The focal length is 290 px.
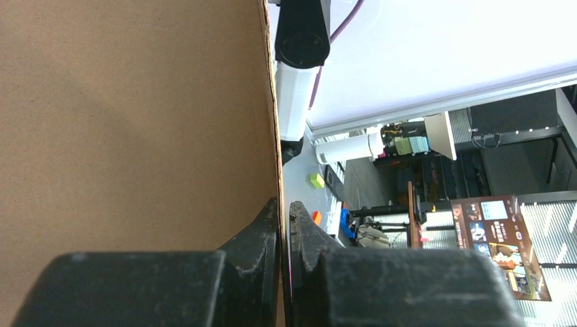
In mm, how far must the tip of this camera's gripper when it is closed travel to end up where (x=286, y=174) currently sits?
639

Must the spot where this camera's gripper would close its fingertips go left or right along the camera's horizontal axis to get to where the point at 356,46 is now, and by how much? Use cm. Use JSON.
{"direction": "right", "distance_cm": 17.8}

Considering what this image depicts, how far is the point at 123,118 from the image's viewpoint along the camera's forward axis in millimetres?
126

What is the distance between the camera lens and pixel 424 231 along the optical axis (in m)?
3.457

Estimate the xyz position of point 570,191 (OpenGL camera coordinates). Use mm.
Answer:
(3600, -334, -3714)

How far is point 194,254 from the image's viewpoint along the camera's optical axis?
0.033m

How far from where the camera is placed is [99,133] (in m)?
0.123

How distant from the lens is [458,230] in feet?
11.882

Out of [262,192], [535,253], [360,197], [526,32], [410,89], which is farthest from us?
[360,197]

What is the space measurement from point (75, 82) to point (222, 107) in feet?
0.205

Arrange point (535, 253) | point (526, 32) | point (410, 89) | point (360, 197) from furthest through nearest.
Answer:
point (360, 197) > point (535, 253) > point (410, 89) > point (526, 32)

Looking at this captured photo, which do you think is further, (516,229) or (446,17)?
(516,229)

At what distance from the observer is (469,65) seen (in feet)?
2.432

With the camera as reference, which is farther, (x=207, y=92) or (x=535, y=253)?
(x=535, y=253)

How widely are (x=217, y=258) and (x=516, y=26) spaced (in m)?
0.864

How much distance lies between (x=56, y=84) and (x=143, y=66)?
1.36 inches

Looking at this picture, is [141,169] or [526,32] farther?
[526,32]

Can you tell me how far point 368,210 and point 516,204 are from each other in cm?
176.4

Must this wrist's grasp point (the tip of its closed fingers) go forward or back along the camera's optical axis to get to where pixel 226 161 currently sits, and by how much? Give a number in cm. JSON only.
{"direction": "back", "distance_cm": 2.7}

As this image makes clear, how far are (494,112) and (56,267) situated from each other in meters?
1.125

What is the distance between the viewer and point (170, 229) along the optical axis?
0.122m

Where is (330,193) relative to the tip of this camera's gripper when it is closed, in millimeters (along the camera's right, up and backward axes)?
(152, -82, -897)

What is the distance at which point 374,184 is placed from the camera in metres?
4.954

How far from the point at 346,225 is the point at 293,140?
3.237m

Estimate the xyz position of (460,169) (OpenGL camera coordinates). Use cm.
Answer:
(329.7, -8.5, -559.9)

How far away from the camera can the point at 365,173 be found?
4.626 meters

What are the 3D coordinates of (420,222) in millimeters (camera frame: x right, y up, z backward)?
(1372, -591, -3047)
